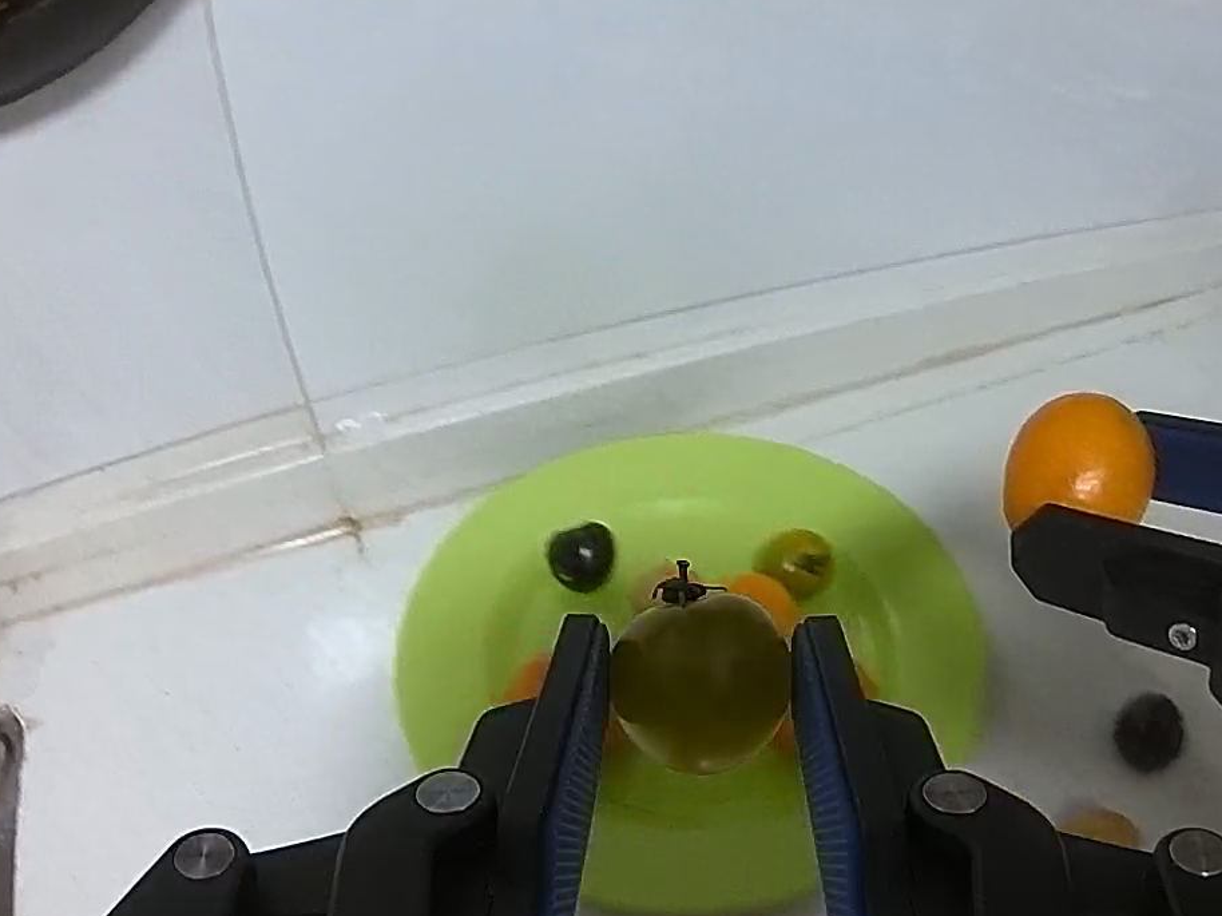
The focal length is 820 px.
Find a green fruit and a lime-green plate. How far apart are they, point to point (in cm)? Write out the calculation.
Green fruit: at (705, 659), depth ≈ 11.6 cm
Lime-green plate: at (675, 847), depth ≈ 23.2 cm
Gap across the image ≈ 9.7 cm
Depth gap = 23.2 - 11.6 = 11.6 cm
Total distance = sqrt(gap across the image^2 + depth gap^2) = sqrt(9.7^2 + 11.6^2) = 15.1 cm
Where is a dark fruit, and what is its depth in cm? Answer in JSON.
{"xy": [578, 558], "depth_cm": 31.3}
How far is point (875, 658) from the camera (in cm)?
29.2
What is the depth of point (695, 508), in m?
0.355
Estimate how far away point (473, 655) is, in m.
0.288
